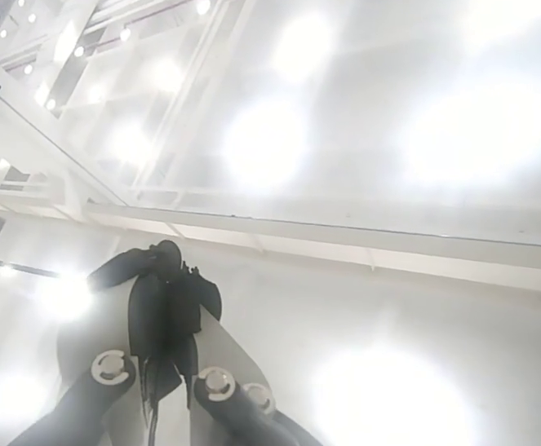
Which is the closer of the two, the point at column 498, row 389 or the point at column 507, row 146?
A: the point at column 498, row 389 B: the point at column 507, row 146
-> A
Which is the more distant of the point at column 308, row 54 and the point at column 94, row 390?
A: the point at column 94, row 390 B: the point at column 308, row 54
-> B
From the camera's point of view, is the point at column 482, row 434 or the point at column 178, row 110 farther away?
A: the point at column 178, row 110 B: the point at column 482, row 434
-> A
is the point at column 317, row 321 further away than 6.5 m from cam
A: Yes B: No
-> B
